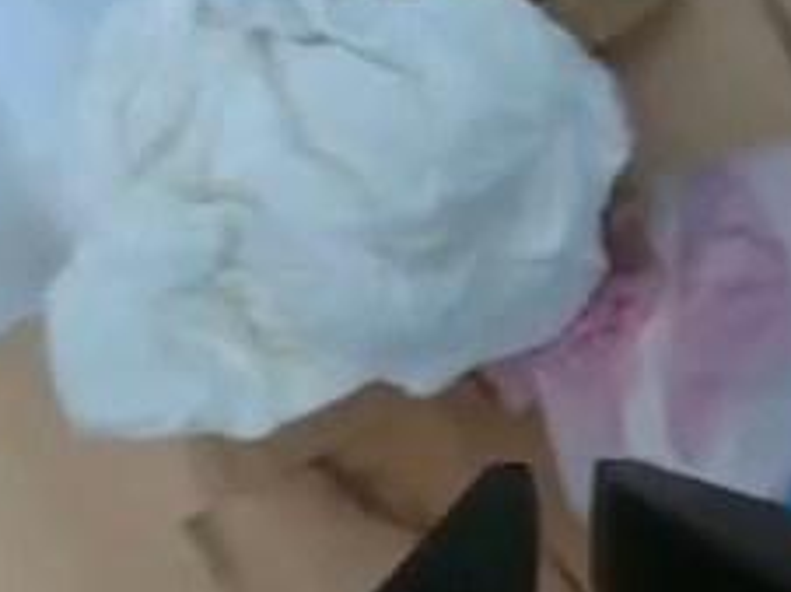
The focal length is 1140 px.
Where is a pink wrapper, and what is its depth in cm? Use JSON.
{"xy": [750, 320], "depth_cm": 13.9}
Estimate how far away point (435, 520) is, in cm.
16.2
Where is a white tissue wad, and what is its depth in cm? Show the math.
Position in the image: (344, 162)
Endpoints: (89, 186), (601, 235)
Apparent span = √((601 − 89)² + (235 − 186)²) = 514 px
True span ≈ 6.0 cm
Depth = focal length × true span ÷ apparent span = 1140 × 6.0 ÷ 514 = 13.3 cm
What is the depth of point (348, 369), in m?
0.130
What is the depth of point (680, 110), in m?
0.152
